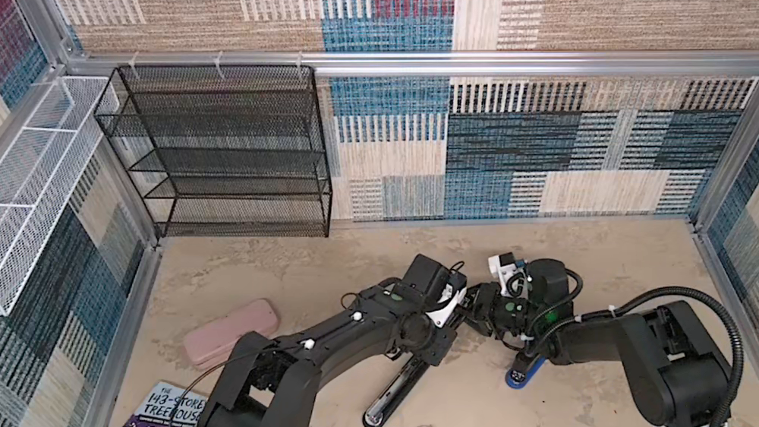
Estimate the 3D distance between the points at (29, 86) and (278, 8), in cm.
40.3
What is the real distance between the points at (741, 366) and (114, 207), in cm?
109.6
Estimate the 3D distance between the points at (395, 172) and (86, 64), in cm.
57.2
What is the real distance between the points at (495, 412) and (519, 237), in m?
0.42
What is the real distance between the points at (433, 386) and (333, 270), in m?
0.33
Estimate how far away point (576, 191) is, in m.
1.24
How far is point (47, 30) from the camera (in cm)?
89.6
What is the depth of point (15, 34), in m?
0.86
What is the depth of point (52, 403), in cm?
91.2
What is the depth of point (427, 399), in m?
0.98
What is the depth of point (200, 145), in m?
1.12
